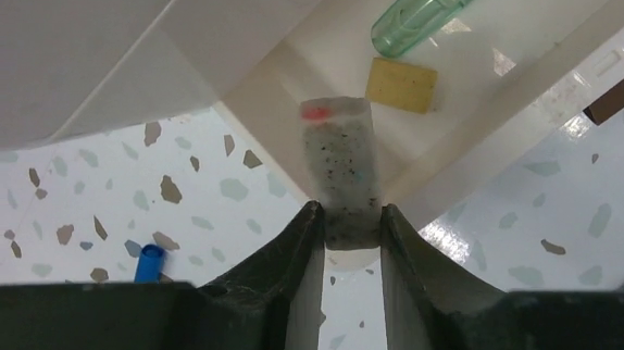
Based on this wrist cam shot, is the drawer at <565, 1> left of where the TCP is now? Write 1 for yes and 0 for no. 0
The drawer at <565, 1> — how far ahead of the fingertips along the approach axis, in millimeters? The drawer at <565, 1>: 110 millimeters.
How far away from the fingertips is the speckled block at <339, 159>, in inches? Approximately 1.1 inches.
